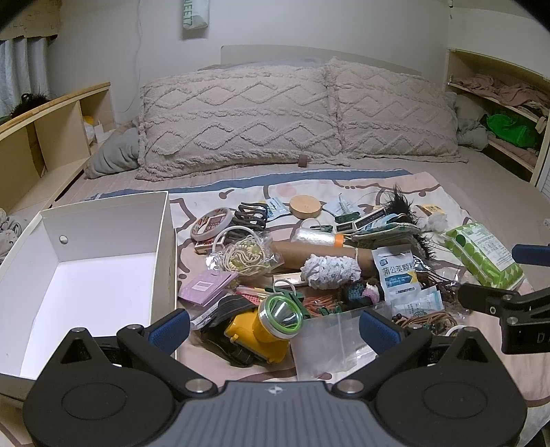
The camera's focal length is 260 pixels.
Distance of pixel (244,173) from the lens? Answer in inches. 28.2 in
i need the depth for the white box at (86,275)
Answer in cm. 36.3 cm
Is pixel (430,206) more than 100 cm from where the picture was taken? No
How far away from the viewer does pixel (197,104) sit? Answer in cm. 66.3 cm
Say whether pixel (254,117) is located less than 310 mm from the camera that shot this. No
